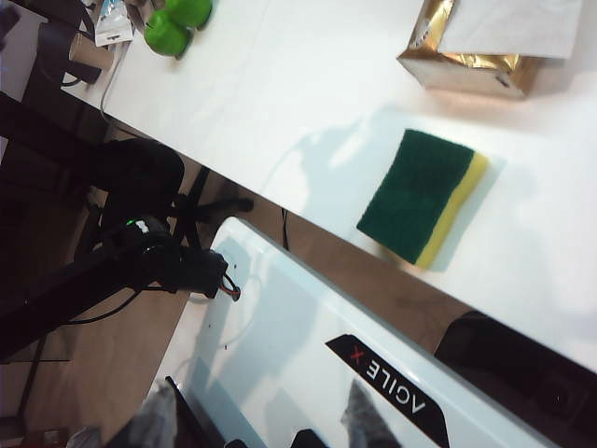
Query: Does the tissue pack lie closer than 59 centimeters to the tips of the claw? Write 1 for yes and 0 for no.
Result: 1
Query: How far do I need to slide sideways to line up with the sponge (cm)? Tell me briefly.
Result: Approximately 11.0 centimeters right.
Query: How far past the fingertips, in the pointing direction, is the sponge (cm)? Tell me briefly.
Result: Roughly 25.7 centimeters ahead of the tips.
